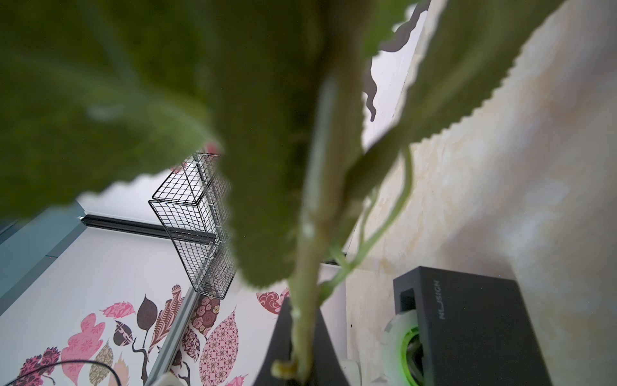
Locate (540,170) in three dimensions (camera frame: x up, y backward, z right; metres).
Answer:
(0.008, -0.127, 0.141)

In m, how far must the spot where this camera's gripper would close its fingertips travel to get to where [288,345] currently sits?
0.028

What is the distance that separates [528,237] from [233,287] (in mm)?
701

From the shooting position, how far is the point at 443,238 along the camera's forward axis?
0.698ft

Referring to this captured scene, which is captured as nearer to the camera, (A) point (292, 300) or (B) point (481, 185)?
(A) point (292, 300)

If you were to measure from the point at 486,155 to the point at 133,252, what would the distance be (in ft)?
3.060

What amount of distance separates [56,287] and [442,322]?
976 mm

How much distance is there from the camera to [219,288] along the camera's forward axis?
653 millimetres

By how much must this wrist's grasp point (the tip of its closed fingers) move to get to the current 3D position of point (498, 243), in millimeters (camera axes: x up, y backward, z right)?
(13, -55, 137)

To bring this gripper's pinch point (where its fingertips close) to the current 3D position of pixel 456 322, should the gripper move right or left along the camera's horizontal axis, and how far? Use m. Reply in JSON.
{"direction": "right", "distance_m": 0.087}

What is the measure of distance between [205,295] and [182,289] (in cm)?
8.3

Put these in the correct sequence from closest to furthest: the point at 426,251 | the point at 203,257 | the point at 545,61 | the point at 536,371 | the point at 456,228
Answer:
the point at 536,371 < the point at 545,61 < the point at 456,228 < the point at 426,251 < the point at 203,257

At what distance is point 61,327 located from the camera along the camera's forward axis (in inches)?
22.50

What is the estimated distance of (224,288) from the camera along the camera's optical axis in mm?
653

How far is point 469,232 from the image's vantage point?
0.584 ft

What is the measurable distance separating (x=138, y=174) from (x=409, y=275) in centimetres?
16.0

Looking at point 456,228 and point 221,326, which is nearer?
point 456,228

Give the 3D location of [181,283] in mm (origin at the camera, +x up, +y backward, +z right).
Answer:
(-285, -672, -371)

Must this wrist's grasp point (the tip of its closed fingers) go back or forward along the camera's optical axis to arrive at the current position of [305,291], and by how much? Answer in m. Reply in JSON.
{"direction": "back", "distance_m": 0.031}

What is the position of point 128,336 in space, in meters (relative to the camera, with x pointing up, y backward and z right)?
(-0.373, -0.569, -0.456)

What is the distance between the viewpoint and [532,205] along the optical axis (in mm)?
130

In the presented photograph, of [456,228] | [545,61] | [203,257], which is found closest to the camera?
[545,61]

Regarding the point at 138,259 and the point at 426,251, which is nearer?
the point at 426,251

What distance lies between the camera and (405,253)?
292 mm

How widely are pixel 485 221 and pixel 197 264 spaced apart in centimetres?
72.0

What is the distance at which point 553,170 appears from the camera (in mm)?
120

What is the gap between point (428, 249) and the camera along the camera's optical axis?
237mm
